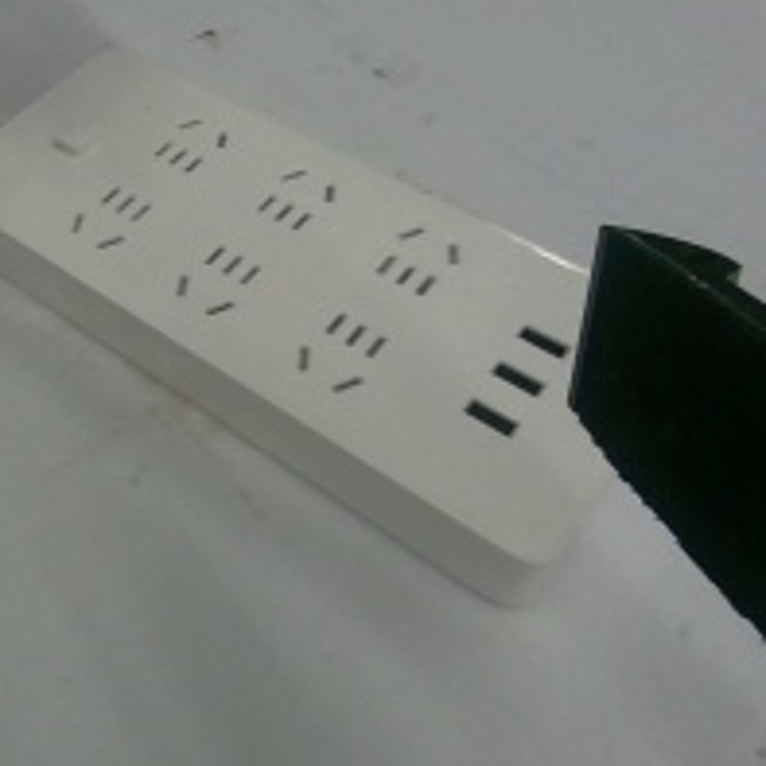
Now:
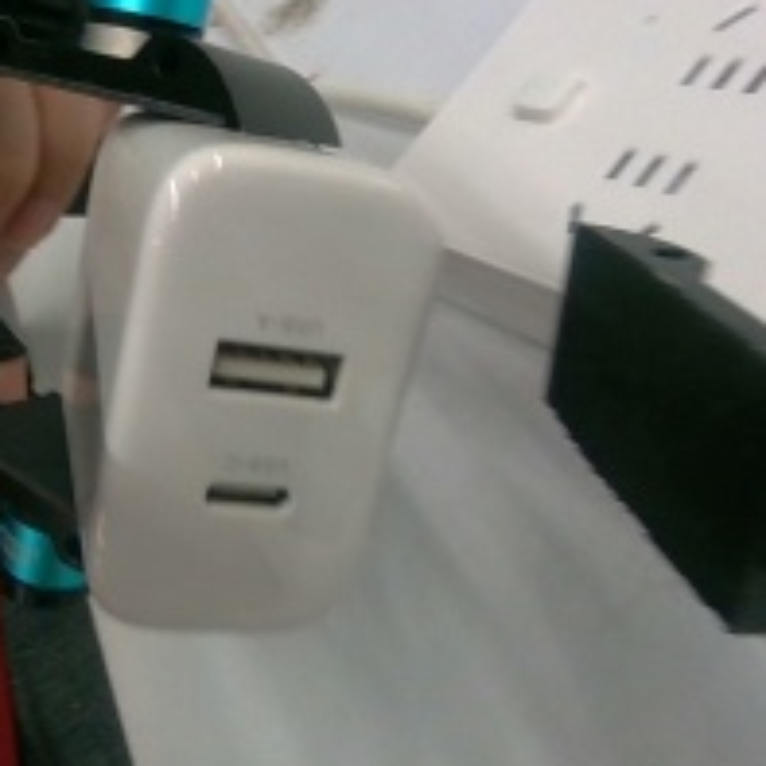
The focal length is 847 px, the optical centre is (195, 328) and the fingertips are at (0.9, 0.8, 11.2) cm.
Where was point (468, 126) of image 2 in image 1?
[21, 143]
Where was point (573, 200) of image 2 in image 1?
[79, 211]
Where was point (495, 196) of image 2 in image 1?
[31, 196]
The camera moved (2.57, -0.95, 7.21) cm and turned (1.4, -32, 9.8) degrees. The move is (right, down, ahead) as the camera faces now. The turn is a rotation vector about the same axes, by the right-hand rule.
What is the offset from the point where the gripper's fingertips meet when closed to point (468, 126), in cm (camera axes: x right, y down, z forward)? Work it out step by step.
In image 1: (21, 143)
Lens distortion: small
Corrected for the turn = (21, 143) rotated by (-1.4, 32, -9.8) degrees = (478, 150)
Disparity in y = 150 - 126 = 24 px
Pixels from centre = 150 - 328 = -178 px
Depth = (focal length × move down - pixels from centre × move ahead) / disparity = (847 × (-0.95) - (-178) × 7.21) / 24 = (-804.65 - (-1283.38)) / 24 = 478.73 / 24 = 19.9 cm
Right of the camera = (x - centre x) × depth / focal length = (468 - 195) × 19.9 / 847 = 6.4 cm
Down from the camera = (y - centre y) × depth / focal length = (126 - 328) × 19.9 / 847 = -4.7 cm
From the fingertips = (right, down, depth) - fingertips = (6.4, -4.7, 19.9) - (0.9, 0.8, 11.2) = (5.5, -5.5, 8.7) cm
Would closing now pinch that exact spot? no
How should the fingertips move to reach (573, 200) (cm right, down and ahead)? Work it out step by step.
In image 1: (79, 211)
Lens distortion: small, but the parallax is too slight for a reliable depth
Depth by eye ≈ 17.1 cm
Right of the camera = (x - centre x) × depth / focal length = (573 - 195) × 17.1 / 847 = 7.6 cm
Down from the camera = (y - centre y) × depth / focal length = (200 - 328) × 17.1 / 847 = -2.6 cm
From the fingertips = (right, down, depth) - fingertips = (7.6, -2.6, 17.1) - (0.9, 0.8, 11.2) = (6.7, -3.4, 5.9) cm
Would closing now pinch that exact spot? no
